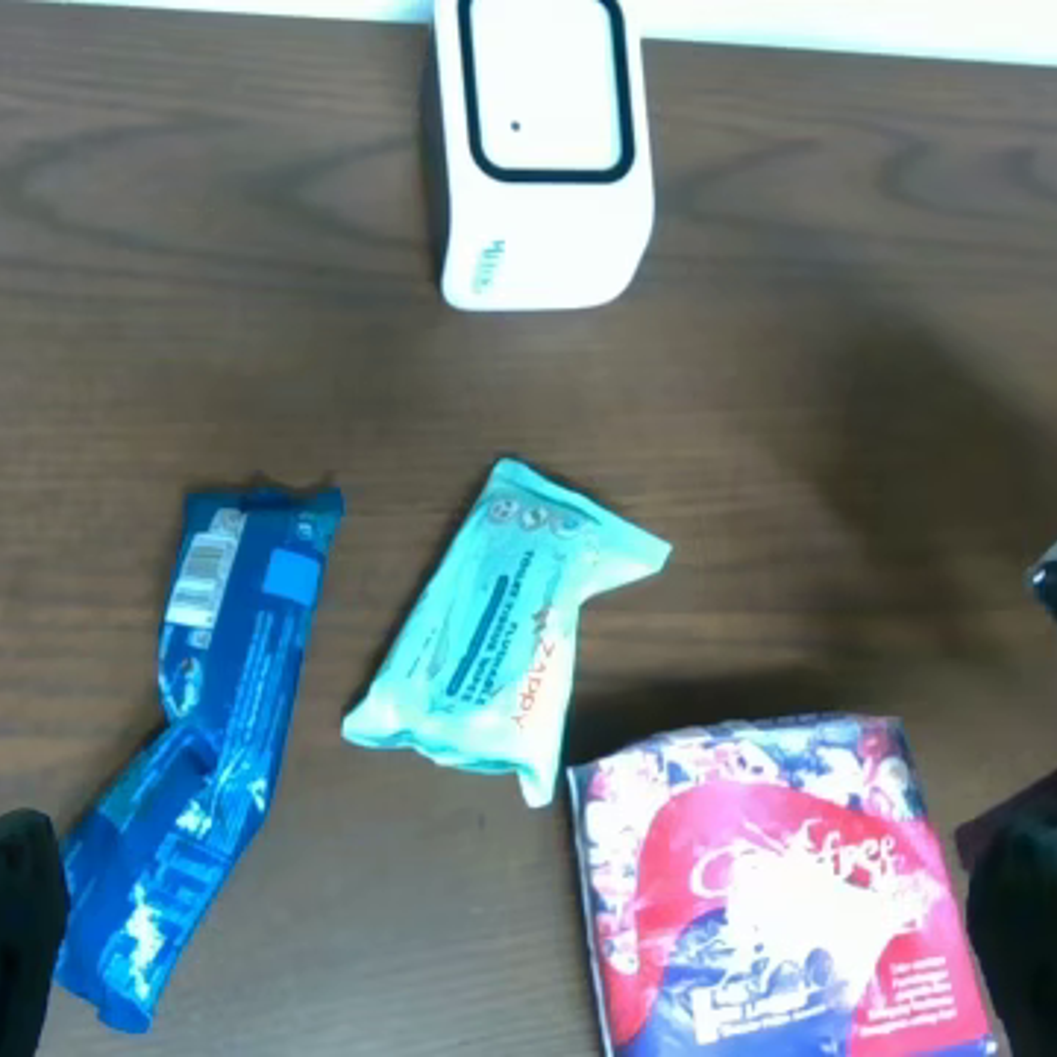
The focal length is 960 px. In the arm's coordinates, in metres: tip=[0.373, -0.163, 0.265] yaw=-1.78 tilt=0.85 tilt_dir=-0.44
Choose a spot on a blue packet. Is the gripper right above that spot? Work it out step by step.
Blue packet: pixel (157, 847)
Spot straight below the gripper: (313, 887)
Offset right in the picture ≈ -0.053 m
Offset up in the picture ≈ 0.011 m
Picture right, in the arm's axes = (cos(yaw), sin(yaw)) = (cos(-1.78), sin(-1.78)) = (-0.208, -0.978)
Picture up, in the arm's axes = (-sin(yaw), cos(yaw)) = (0.978, -0.208)
Move = offset right × picture right + offset up × picture up = -0.053 × (-0.208, -0.978) + 0.011 × (0.978, -0.208) = (0.022, 0.050) m
Target = tip + move = (0.373, -0.163) + (0.022, 0.050) = (0.395, -0.113) m
Length of the move = √(0.022² + 0.050²) = 0.055 m
Lined up (within 0.02 m)? 0.055 ≥ 0.02, so no
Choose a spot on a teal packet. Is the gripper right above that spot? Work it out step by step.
Teal packet: pixel (468, 691)
Spot straight below the gripper: (313, 887)
Offset right in the picture ≈ 0.048 m
Offset up in the picture ≈ 0.067 m
Picture right, in the arm's axes = (cos(yaw), sin(yaw)) = (cos(-1.78), sin(-1.78)) = (-0.208, -0.978)
Picture up, in the arm's axes = (-sin(yaw), cos(yaw)) = (0.978, -0.208)
Move = offset right × picture right + offset up × picture up = 0.048 × (-0.208, -0.978) + 0.067 × (0.978, -0.208) = (0.056, -0.061) m
Target = tip + move = (0.373, -0.163) + (0.056, -0.061) = (0.429, -0.224) m
Length of the move = √(0.056² + (-0.061)²) = 0.083 m
Lined up (within 0.02 m)? 0.083 ≥ 0.02, so no
